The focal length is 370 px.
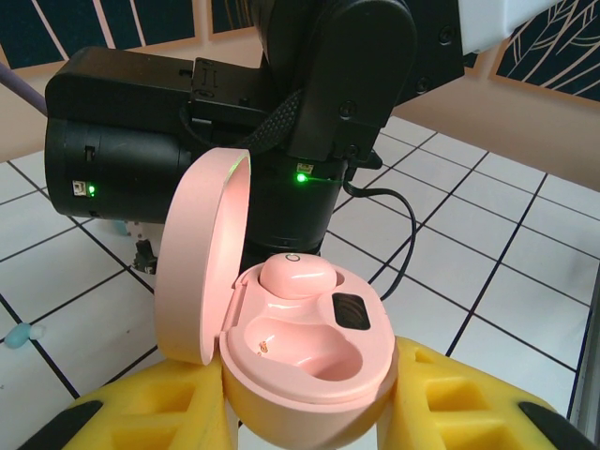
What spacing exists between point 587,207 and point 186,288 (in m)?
0.671

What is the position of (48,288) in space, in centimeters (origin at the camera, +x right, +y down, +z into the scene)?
(-24.4, 6.0, 35.9)

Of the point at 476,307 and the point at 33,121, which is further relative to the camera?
the point at 33,121

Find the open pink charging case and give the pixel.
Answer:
(309, 376)

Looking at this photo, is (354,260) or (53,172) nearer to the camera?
(53,172)

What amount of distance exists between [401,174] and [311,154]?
18.68 inches

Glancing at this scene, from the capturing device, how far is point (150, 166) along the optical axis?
0.471 feet

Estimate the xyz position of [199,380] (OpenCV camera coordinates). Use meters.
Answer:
(-0.019, 0.029, 0.069)

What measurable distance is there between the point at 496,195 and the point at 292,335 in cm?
56.6

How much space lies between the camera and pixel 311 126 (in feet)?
0.415

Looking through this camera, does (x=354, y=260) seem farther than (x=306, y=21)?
Yes

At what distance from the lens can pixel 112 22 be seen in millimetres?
557

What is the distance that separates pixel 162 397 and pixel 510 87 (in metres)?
0.772

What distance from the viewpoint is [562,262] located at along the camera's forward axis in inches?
17.79

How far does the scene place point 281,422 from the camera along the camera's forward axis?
68 mm

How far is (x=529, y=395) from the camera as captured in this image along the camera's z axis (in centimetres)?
6.4

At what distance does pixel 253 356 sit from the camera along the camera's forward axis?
73 mm

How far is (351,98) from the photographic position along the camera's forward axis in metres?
0.120
